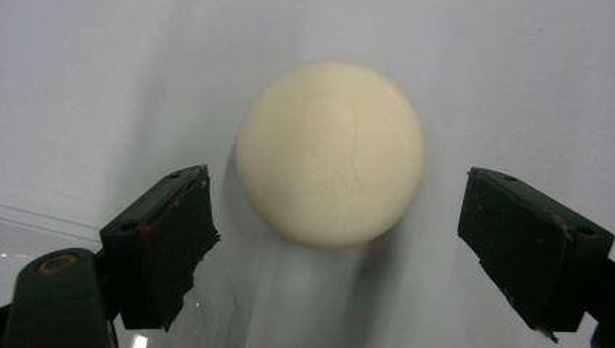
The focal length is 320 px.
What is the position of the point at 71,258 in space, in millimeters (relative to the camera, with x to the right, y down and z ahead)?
(-48, 17, 64)

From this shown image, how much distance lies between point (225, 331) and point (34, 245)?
0.313ft

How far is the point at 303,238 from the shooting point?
101mm

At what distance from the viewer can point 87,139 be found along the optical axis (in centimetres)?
14.5

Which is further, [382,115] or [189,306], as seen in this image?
[189,306]

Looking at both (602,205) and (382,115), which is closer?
(382,115)

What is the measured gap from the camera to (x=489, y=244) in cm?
8.3

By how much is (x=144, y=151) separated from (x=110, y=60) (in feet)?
0.15

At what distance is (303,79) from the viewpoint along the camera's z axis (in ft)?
0.35

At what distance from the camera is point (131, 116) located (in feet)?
0.47

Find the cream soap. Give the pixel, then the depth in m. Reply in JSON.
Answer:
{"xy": [329, 152], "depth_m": 0.102}

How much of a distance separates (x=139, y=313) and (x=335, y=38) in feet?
0.42

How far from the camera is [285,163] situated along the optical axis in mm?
102

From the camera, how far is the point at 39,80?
148mm

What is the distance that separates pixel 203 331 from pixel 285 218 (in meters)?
0.07

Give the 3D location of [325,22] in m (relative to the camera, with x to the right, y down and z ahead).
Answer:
(0.008, -0.070, 0.145)

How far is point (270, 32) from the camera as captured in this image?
14.5 cm

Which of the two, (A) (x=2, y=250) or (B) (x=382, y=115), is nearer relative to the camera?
(B) (x=382, y=115)
